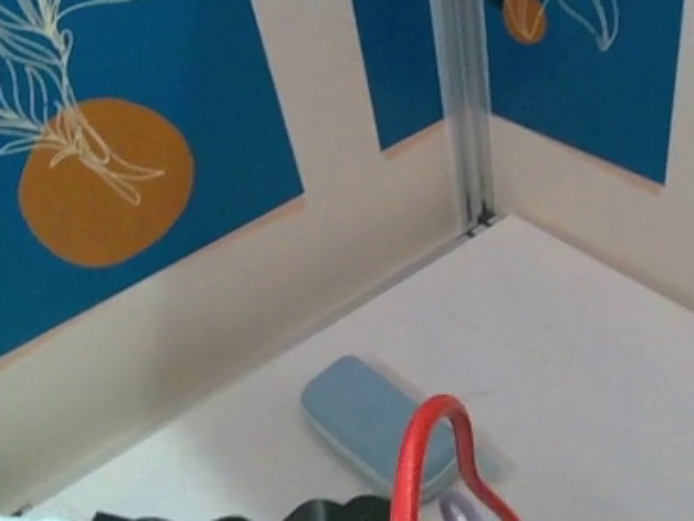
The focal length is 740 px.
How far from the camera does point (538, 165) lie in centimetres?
87.1

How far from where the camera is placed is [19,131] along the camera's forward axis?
637 mm

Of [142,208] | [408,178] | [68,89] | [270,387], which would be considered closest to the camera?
[68,89]

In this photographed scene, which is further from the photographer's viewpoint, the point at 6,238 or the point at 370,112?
the point at 370,112

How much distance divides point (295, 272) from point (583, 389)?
35.5cm

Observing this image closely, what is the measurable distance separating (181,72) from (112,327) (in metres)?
0.26

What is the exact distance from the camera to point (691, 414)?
65.6 centimetres

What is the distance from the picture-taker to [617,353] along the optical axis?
73.1 cm

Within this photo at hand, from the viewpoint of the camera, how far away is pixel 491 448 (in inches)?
26.47

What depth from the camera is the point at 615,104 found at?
72.8cm

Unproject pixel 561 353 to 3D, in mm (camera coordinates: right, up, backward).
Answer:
(220, -96, -746)

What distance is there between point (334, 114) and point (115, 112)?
23.7cm

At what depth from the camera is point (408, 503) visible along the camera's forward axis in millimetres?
86

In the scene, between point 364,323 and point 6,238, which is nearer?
point 6,238

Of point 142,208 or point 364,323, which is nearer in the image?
point 142,208

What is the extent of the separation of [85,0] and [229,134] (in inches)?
7.08

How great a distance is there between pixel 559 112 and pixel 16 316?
585 mm

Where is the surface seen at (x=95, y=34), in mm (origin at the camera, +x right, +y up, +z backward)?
(-209, 187, -642)

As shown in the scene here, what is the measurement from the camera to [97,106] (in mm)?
666

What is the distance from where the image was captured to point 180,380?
0.84 metres

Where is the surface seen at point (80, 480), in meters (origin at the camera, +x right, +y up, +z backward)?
(-0.263, -0.218, -0.737)

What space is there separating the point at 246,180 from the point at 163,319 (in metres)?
0.17

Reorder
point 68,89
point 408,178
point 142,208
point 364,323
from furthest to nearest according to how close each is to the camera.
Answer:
1. point 408,178
2. point 364,323
3. point 142,208
4. point 68,89
